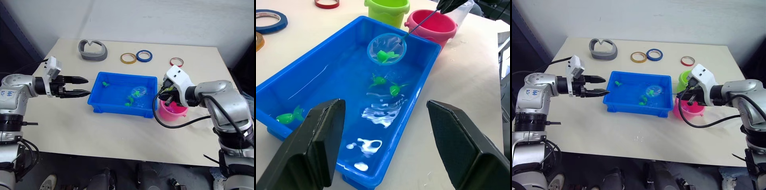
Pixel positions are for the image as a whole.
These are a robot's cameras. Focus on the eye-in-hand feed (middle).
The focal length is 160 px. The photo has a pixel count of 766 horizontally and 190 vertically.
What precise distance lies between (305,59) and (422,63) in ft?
0.73

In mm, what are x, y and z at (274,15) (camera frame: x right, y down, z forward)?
(-290, -218, 414)

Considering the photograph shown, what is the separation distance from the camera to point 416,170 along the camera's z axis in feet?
0.68

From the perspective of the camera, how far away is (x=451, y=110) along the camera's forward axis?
74 millimetres

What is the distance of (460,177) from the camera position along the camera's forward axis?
65mm

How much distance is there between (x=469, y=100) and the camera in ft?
1.06

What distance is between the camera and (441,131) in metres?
0.08

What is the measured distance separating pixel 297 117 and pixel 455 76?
33.9 centimetres

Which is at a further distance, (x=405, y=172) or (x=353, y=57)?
(x=353, y=57)

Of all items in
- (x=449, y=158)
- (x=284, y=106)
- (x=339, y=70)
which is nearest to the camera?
(x=449, y=158)

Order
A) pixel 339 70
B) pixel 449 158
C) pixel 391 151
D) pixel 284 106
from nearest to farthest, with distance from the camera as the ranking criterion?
pixel 449 158
pixel 391 151
pixel 284 106
pixel 339 70

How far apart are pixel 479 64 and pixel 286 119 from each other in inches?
18.21

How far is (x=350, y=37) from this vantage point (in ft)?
1.03

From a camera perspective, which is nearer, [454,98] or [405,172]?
[405,172]

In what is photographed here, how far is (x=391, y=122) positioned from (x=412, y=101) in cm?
5.7

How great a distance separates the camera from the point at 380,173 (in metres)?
0.14

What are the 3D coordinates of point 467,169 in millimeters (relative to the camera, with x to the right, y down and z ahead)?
(34, 30, 61)

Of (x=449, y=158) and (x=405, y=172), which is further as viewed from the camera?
(x=405, y=172)

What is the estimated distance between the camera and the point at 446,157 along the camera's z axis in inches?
3.01

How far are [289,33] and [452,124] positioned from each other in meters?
0.44

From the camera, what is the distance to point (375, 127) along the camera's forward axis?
9.11 inches

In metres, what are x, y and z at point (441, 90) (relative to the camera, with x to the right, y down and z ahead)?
(0.125, -0.011, 0.324)

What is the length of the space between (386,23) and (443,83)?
18.9 centimetres
